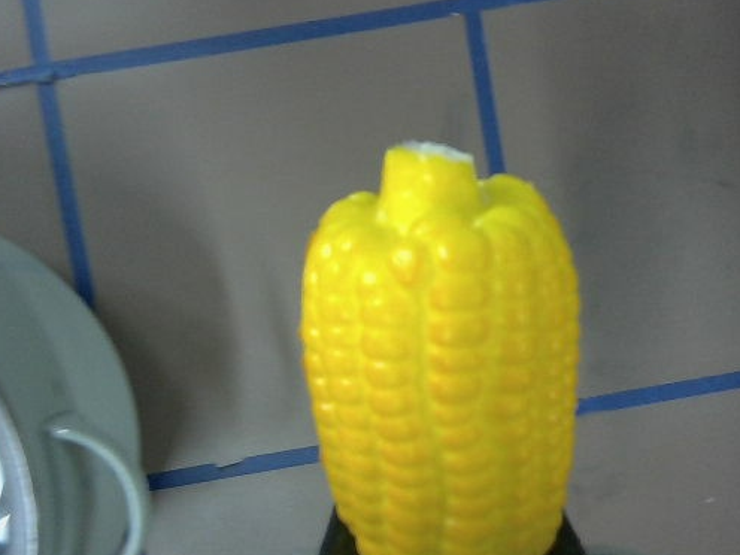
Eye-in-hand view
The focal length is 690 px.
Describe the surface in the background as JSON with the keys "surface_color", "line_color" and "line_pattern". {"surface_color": "greyish brown", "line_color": "blue", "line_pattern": "grid"}
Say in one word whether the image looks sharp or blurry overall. Blurry
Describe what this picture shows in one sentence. A yellow toy ear of corn is held close to the camera above a greyish surface marked with blue lines, with part of a pale grey-green round container with a handle at the left edge.
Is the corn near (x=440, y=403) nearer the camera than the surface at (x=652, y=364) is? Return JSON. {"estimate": true}
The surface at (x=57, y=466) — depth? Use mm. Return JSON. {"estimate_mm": 279}
